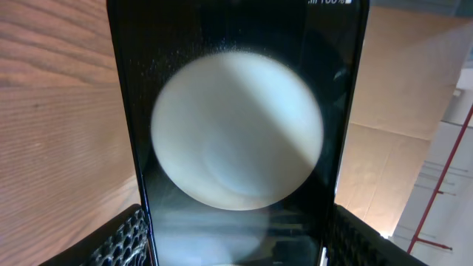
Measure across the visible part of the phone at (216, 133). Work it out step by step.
Real size ≈ 7.3 cm
Endpoints: (129, 133), (345, 133)
Size in pixels = 345 − 129 = 216 px
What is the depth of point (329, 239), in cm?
9.4
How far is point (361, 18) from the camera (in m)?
0.067
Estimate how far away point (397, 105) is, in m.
0.843
